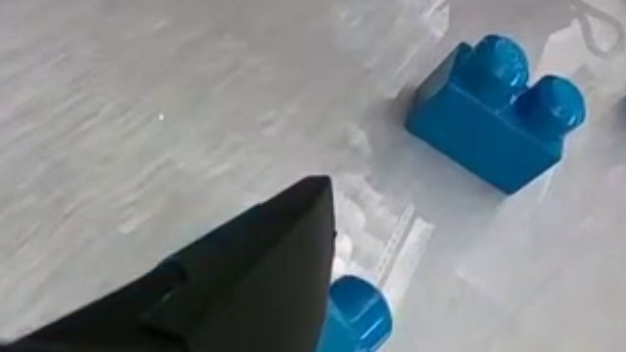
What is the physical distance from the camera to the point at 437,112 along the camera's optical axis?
287 mm

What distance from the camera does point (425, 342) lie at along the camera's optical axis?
0.258m

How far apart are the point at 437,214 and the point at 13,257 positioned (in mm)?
160

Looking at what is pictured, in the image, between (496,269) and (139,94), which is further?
(496,269)

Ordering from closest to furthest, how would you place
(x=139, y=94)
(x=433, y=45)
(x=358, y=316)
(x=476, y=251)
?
(x=358, y=316) → (x=139, y=94) → (x=476, y=251) → (x=433, y=45)

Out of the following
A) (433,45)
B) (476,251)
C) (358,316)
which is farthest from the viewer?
(433,45)

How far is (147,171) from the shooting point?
244mm

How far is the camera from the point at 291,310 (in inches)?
3.52

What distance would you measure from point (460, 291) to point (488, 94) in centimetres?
8.4

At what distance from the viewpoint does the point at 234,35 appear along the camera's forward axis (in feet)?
0.946

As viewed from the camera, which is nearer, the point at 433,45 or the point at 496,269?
the point at 496,269

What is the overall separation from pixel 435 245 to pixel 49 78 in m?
0.160

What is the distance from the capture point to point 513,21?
0.383 metres

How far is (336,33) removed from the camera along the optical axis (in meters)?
0.314

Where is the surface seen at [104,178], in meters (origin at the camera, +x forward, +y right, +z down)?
(0.237, -0.068, 0.000)

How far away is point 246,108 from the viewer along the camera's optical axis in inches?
10.77

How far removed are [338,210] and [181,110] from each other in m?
0.071

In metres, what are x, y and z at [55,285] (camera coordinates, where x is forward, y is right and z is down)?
(0.216, -0.074, 0.032)

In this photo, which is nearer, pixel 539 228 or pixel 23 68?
pixel 23 68

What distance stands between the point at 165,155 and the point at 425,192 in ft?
0.364

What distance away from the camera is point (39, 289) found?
0.214 m

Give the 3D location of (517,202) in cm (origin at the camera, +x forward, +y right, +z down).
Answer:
(31.3, 10.0, 1.3)
